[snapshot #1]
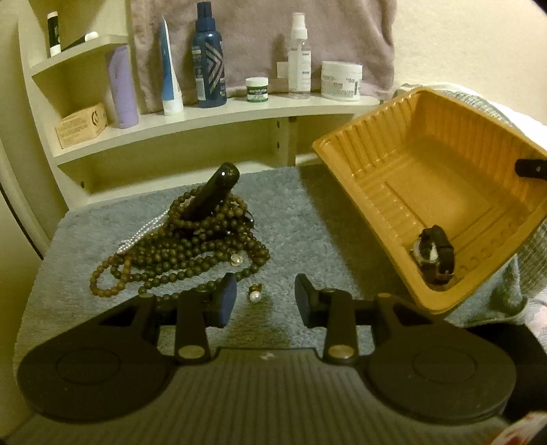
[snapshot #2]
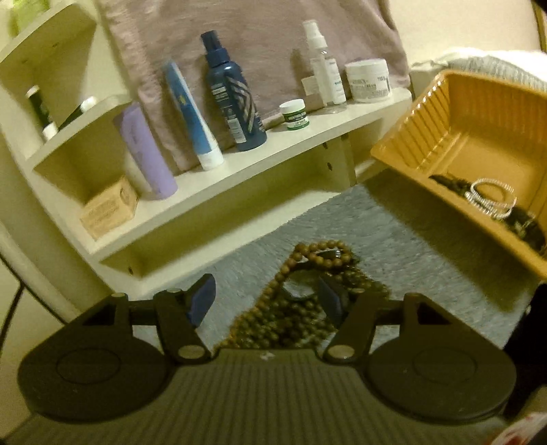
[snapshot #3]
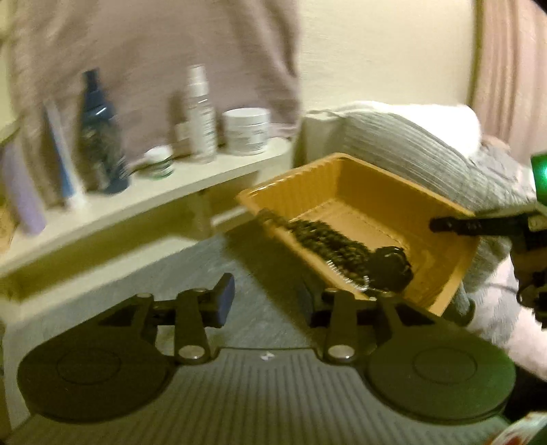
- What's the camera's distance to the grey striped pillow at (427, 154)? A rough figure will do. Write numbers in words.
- thirty-three centimetres
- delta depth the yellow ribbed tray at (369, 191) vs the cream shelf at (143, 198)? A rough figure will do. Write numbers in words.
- ten centimetres
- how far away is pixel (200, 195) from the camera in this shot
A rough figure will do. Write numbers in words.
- thirty-one centimetres
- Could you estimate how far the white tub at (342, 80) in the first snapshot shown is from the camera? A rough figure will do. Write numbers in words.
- thirty-two centimetres
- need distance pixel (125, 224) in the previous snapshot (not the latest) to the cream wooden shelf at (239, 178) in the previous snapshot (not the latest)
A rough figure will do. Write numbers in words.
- fourteen centimetres
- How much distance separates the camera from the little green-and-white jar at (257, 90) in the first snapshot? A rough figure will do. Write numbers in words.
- thirty-two centimetres
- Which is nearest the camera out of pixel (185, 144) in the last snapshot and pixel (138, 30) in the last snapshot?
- pixel (138, 30) in the last snapshot
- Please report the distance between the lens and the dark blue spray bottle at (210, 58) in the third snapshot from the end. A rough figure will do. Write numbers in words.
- twenty-seven centimetres
